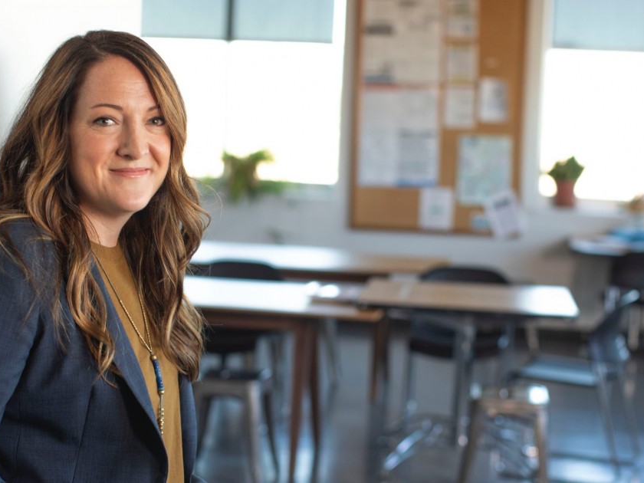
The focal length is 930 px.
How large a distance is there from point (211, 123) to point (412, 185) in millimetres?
1865

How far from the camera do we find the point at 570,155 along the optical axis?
764cm

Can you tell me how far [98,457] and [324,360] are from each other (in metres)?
5.12

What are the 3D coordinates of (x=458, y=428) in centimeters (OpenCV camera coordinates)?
(65, 89, 442)

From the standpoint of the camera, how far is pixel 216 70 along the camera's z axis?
809cm

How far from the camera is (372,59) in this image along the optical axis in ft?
25.0

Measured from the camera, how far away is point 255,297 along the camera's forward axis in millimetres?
4035

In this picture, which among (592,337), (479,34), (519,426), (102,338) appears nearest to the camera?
(102,338)

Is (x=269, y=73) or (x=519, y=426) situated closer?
(x=519, y=426)

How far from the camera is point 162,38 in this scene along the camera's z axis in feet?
27.1

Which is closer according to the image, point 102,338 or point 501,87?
point 102,338

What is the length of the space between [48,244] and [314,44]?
22.7 feet

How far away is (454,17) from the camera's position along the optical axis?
7.49m

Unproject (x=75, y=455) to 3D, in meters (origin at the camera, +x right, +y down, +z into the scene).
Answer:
(-0.31, 0.27, 1.19)

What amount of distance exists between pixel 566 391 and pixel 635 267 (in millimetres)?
1255

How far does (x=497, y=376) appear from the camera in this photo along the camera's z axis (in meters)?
5.25

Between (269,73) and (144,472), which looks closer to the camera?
(144,472)

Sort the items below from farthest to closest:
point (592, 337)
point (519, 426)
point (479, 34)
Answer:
point (479, 34)
point (519, 426)
point (592, 337)

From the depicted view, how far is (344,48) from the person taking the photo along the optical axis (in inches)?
303

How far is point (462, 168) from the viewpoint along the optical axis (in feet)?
24.9

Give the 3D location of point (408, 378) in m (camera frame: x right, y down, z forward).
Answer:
(0.44, 0.70, 4.76)

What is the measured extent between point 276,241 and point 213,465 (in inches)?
154

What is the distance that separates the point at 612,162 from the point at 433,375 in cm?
280
